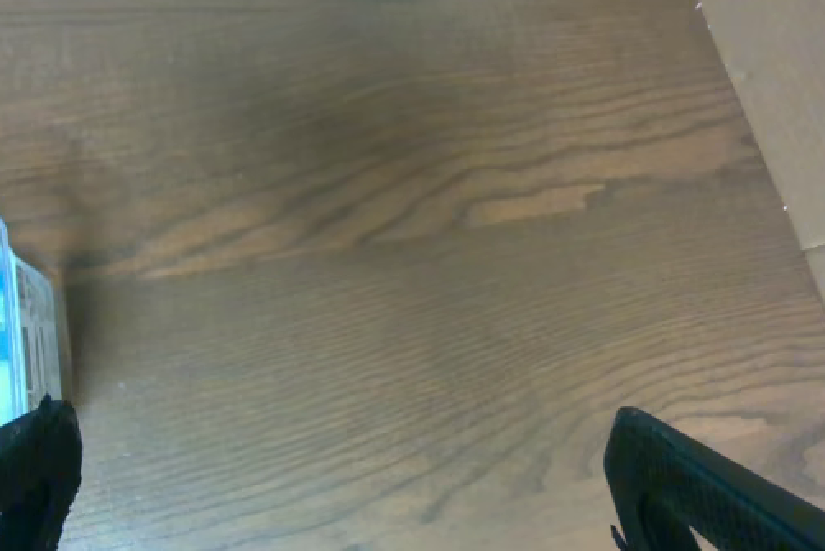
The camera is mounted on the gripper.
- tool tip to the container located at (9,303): 20.8 cm
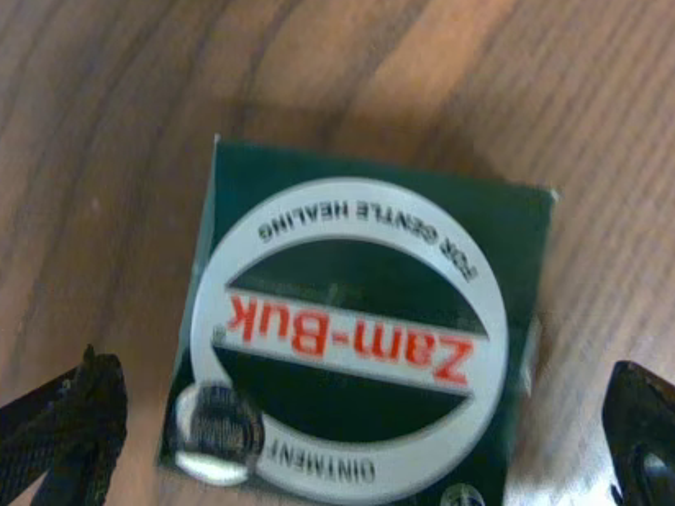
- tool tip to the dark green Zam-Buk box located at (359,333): 1.4 cm
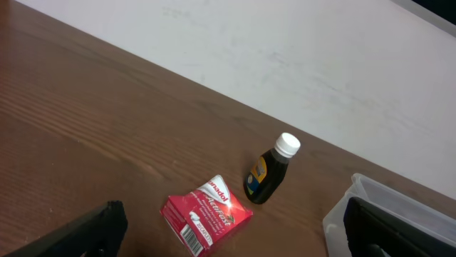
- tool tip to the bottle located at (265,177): 23.7 cm
